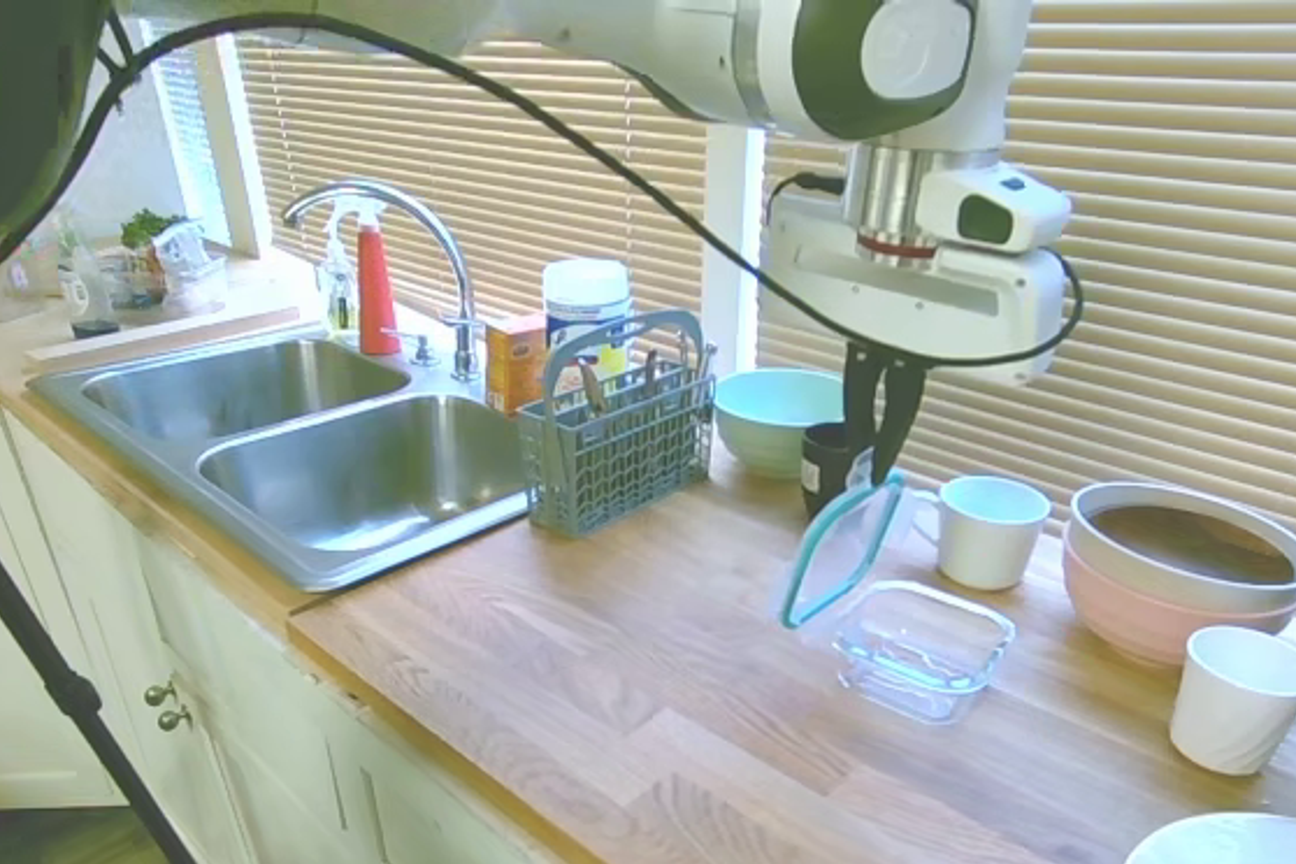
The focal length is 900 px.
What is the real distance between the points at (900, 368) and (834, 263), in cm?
7.9
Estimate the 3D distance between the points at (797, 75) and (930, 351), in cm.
19.7
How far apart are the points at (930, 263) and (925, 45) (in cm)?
13.3
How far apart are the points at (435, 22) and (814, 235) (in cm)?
31.5
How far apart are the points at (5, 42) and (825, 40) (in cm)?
32.3
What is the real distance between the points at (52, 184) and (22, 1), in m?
0.046
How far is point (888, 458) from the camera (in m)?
0.625
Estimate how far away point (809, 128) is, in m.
0.450
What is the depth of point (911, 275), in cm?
54.9
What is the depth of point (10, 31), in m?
0.215
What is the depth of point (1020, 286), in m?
0.500
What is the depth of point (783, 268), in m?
0.607
